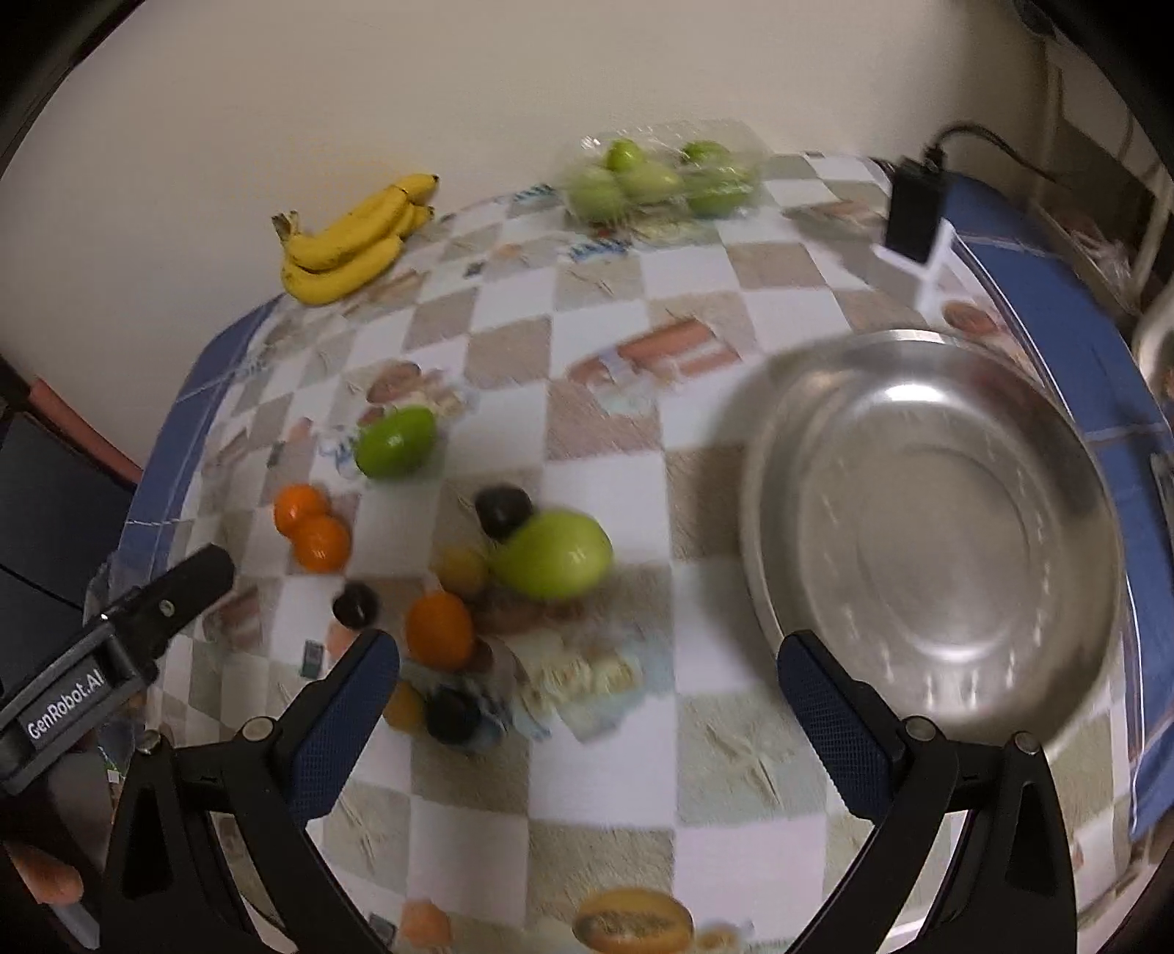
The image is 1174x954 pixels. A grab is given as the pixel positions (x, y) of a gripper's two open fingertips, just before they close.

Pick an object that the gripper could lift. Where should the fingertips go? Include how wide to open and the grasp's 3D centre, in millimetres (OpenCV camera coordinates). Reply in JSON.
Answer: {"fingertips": [[436, 691], [470, 579]], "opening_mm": 59, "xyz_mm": [-64, 64, 206]}

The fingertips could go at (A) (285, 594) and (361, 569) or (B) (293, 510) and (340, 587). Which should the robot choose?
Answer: B

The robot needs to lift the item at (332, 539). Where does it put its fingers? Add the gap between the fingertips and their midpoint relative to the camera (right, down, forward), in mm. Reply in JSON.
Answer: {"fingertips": [[299, 567], [343, 503]], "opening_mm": 54, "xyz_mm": [-172, 20, 256]}

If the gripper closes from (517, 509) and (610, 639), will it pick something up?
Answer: Yes

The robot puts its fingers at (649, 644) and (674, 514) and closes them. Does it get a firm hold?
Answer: No

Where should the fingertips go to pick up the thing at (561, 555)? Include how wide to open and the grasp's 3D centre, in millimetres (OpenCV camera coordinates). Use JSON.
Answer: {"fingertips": [[547, 627], [575, 505]], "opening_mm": 60, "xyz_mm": [-10, 28, 207]}

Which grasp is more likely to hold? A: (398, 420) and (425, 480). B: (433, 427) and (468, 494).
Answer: A

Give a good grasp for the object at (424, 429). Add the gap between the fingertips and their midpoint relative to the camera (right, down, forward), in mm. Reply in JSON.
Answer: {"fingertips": [[358, 489], [457, 415]], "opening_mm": 81, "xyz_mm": [-112, -32, 265]}

